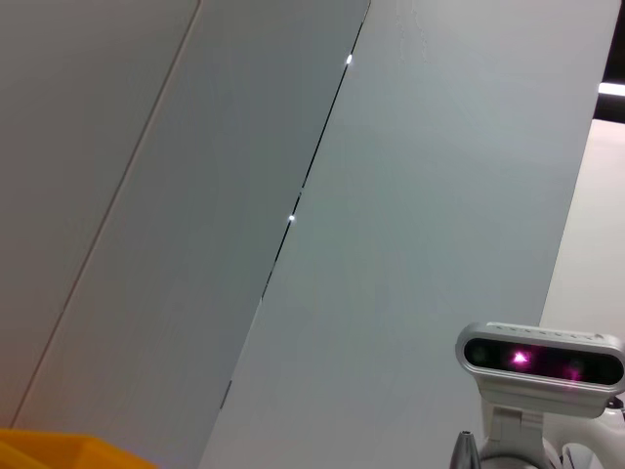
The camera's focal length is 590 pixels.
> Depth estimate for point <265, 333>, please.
Its depth is about 92.8 cm.
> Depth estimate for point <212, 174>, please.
Its depth is about 71.5 cm.
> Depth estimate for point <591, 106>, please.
Its depth is about 90.0 cm.
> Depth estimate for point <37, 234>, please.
Its depth is about 50.1 cm.
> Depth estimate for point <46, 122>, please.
Its depth is about 48.0 cm.
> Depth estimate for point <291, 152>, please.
Its depth is about 89.9 cm.
